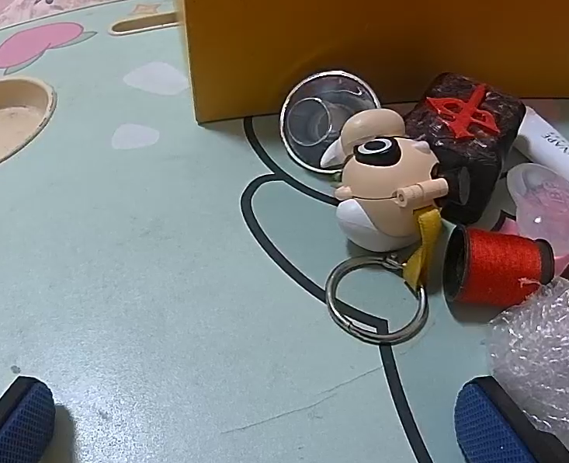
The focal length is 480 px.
what is distance of the spot at pixel (462, 140) to the camera
(a) 143.7 cm
(b) 14.5 cm
(c) 66.9 cm
(d) 31.2 cm
Answer: b
Which lies at a shorter distance from the camera: the spot at pixel (480, 303) or the spot at pixel (323, 14)?
(a) the spot at pixel (480, 303)
(b) the spot at pixel (323, 14)
Answer: a
How much larger is the depth of the spot at pixel (321, 46) than that of the spot at pixel (439, 274)?
(a) 8.5 cm
(b) 4.9 cm
(c) 2.9 cm
(d) 14.7 cm
Answer: c
The spot at pixel (508, 71) or the spot at pixel (557, 215): which one is nearer the camera?
(a) the spot at pixel (508, 71)
(b) the spot at pixel (557, 215)
Answer: b
